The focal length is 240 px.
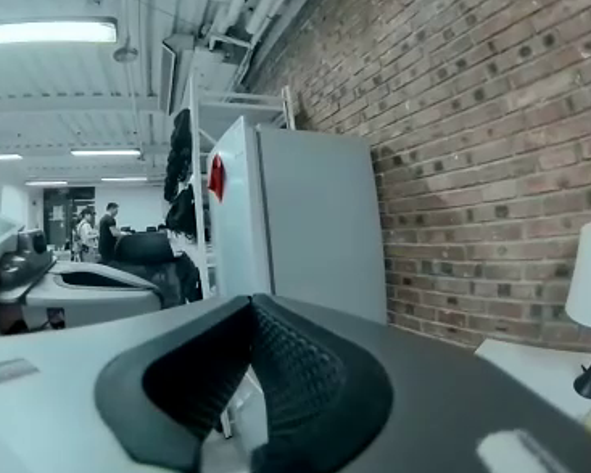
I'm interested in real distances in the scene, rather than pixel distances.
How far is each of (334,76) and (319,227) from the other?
31.96 inches

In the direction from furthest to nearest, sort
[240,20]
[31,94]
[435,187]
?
[31,94], [240,20], [435,187]

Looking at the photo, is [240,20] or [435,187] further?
[240,20]

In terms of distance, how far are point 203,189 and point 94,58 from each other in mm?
2100

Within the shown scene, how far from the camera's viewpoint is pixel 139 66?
5.693 ft

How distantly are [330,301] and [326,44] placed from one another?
1219 mm

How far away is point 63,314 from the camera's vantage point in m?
0.132

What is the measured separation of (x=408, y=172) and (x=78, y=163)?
14.719 ft

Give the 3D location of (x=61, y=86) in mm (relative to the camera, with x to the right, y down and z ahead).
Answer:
(-2733, -1640, 1650)

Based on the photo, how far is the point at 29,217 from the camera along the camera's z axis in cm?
276.6

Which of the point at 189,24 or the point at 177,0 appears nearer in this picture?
the point at 177,0

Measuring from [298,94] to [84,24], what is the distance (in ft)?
4.922

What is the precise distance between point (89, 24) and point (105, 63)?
109.4 cm

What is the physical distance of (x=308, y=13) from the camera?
3.460ft

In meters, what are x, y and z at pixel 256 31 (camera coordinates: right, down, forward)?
(-0.203, -1.308, 1.185)

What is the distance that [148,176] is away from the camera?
135.99 inches

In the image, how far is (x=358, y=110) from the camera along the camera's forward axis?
0.986 metres

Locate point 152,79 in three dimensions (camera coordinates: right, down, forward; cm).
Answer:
(-160.2, -173.5, 203.3)

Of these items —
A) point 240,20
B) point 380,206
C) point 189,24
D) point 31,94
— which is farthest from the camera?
point 31,94

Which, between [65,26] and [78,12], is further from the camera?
[78,12]

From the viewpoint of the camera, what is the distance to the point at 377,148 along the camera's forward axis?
0.956 meters

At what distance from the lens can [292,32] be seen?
47.84 inches

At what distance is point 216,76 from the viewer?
1.763 meters
